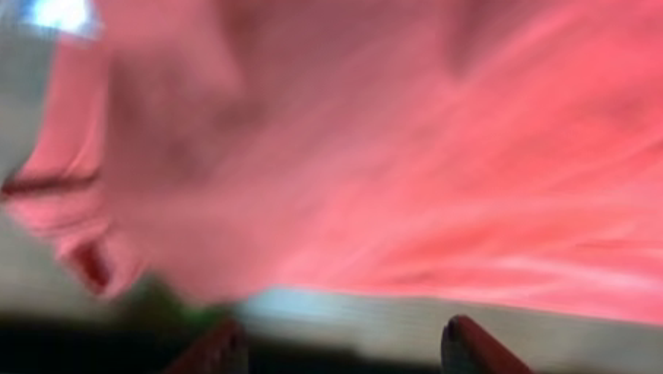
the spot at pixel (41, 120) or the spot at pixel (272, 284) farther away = spot at pixel (272, 284)
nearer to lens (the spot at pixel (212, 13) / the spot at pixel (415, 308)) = spot at pixel (212, 13)
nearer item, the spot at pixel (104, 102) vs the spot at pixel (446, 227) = spot at pixel (104, 102)
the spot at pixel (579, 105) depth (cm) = 15
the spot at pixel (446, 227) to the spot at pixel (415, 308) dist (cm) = 7
